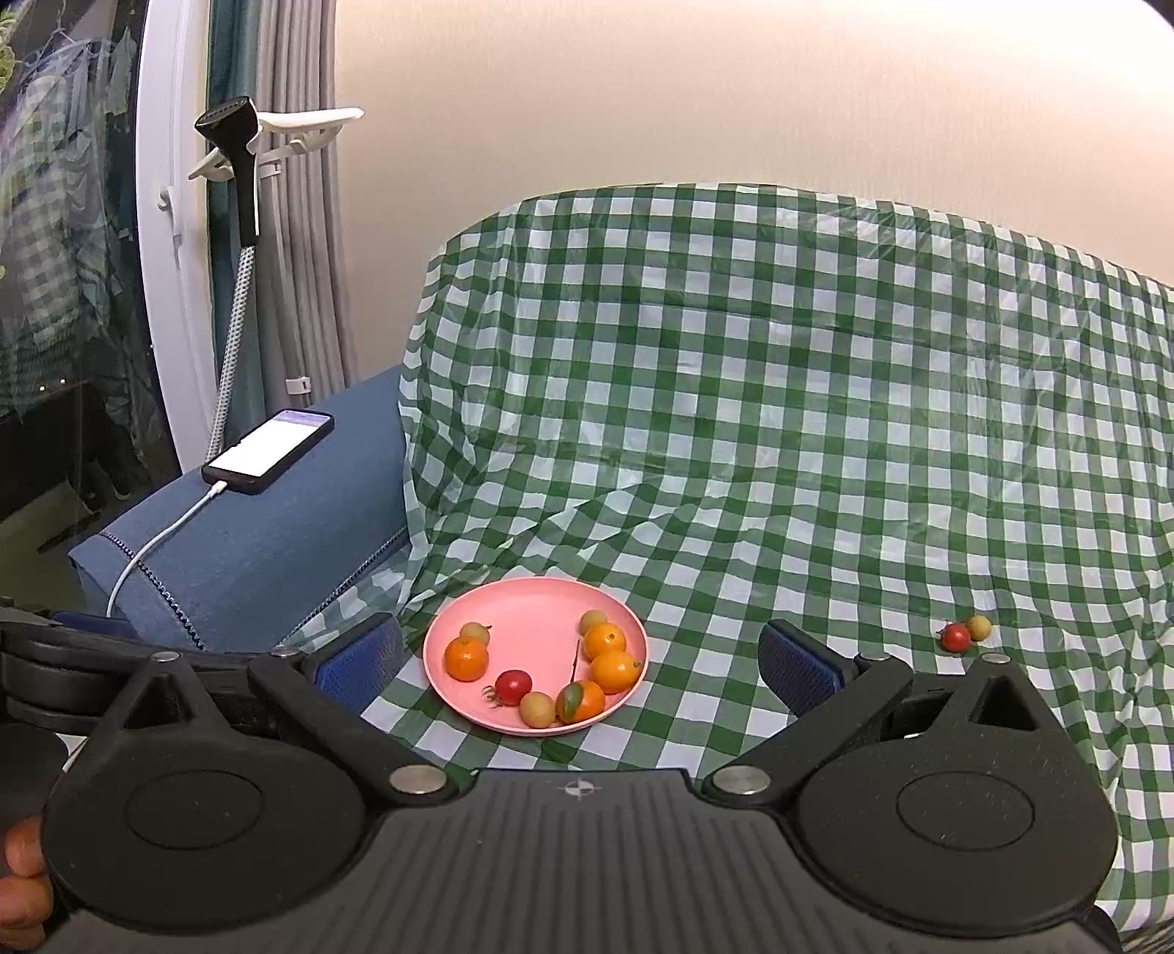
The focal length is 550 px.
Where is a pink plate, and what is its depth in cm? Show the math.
Location: (532, 614)
Endpoints: (423, 656), (646, 656)
Apparent size = 646 − 423 = 223 px
True size ≈ 19.8 cm
Distance from the camera = focal length × true size ÷ apparent size = 550 × 19.8 ÷ 223 = 48.8 cm
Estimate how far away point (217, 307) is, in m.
0.867
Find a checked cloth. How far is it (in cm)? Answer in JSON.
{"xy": [731, 409], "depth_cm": 74.2}
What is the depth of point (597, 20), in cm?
73.4
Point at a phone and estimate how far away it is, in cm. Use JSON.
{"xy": [250, 465], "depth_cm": 46.0}
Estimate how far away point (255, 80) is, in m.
0.686
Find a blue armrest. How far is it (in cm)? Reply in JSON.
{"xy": [258, 564], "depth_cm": 41.3}
